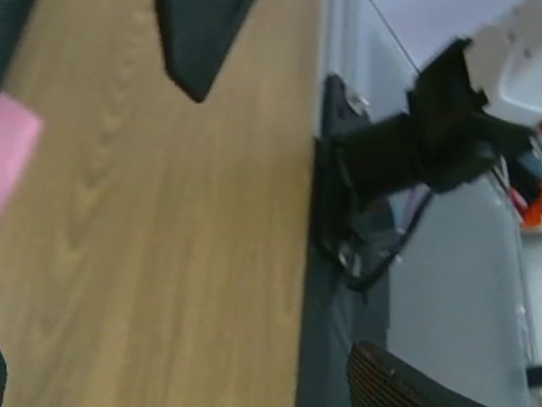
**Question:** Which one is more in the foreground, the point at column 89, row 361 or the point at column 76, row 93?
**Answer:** That would be the point at column 89, row 361.

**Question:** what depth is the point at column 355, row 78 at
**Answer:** It's about 27 in away.

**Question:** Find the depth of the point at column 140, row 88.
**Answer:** It's roughly 15 in from the lens.

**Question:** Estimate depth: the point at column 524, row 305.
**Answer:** I'd estimate 38 in.

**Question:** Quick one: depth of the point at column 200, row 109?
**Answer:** Close to 17 in.

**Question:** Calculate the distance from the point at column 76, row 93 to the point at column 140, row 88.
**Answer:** About 2 in.

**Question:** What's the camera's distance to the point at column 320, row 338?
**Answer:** It's 18 in away.

